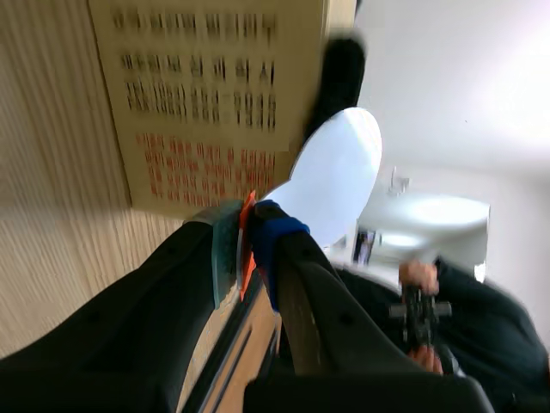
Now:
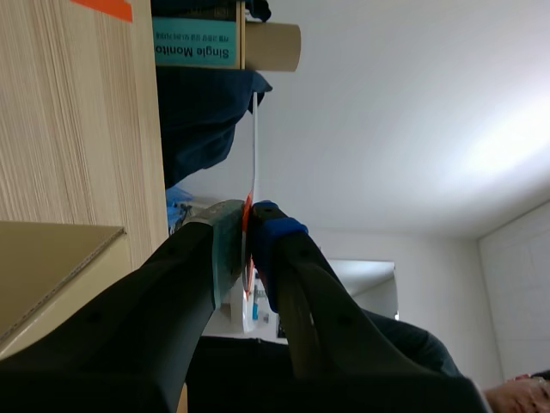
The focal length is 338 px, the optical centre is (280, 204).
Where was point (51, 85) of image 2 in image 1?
out of view
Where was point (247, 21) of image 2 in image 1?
out of view
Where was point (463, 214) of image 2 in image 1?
out of view
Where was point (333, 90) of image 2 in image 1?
out of view
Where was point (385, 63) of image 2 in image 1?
out of view
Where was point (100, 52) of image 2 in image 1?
out of view
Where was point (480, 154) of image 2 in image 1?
out of view
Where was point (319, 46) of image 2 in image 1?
out of view
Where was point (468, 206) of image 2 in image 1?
out of view
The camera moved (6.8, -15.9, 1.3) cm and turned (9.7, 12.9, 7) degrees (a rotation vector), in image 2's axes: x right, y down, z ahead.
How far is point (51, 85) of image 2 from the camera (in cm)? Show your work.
Same point in image 1: out of view, so can't triangulate
Depth ≈ 25.7 cm
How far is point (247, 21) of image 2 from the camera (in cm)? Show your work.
Same point in image 1: out of view, so can't triangulate
Depth ≈ 55.5 cm
